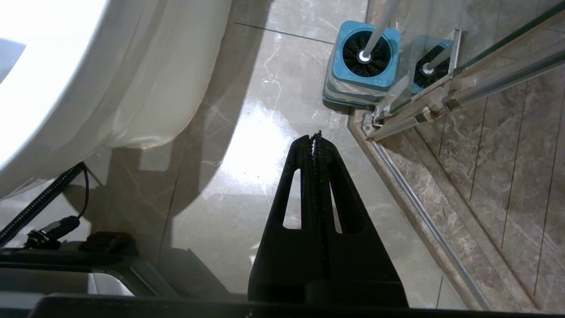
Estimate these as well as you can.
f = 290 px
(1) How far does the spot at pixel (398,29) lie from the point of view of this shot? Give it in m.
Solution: ~0.485 metres
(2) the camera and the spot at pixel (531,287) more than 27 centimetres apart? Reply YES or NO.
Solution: YES
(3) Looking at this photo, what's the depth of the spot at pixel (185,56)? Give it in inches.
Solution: ~17.7 inches
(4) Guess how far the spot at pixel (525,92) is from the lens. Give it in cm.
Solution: ~58.0 centimetres
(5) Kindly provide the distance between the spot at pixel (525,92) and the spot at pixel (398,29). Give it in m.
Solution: ~0.329 metres
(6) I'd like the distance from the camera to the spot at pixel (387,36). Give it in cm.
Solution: ~44.6 centimetres
